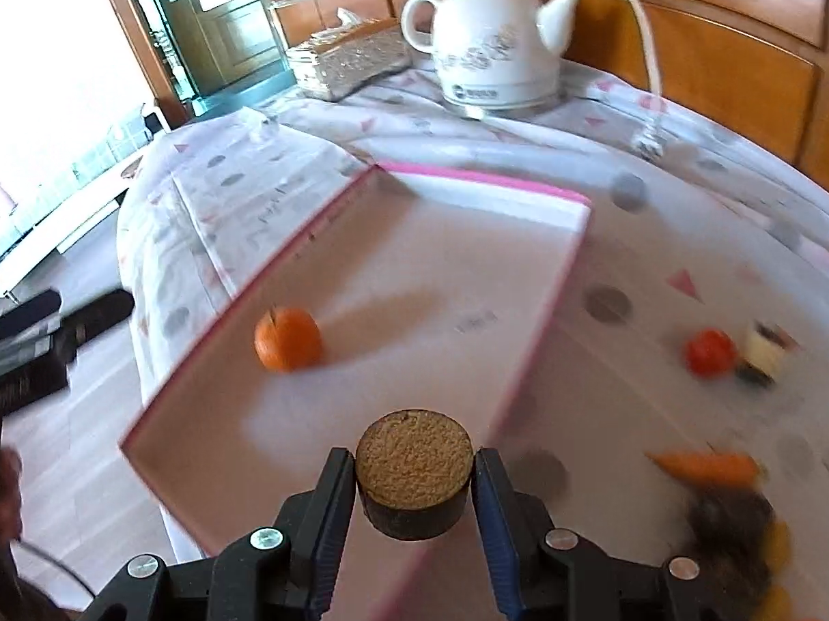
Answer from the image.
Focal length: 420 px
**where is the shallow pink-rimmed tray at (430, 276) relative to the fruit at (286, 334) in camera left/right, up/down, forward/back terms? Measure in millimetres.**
84 mm right / 41 mm up / 49 mm forward

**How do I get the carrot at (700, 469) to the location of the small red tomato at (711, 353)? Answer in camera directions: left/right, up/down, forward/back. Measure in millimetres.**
26 mm right / 57 mm up / 26 mm forward

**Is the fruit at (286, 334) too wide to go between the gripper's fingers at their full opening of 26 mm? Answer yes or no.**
yes

